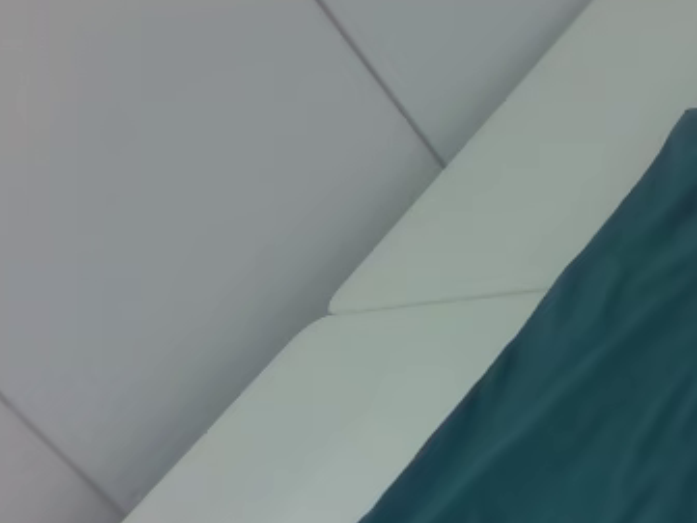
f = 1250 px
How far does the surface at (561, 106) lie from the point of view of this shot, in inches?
38.2 in
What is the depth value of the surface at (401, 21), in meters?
1.066 m
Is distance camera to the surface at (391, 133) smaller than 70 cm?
No
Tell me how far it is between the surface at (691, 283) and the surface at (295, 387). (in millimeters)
357 mm
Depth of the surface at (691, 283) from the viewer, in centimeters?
60.9 cm
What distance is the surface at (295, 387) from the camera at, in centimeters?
89.0 cm
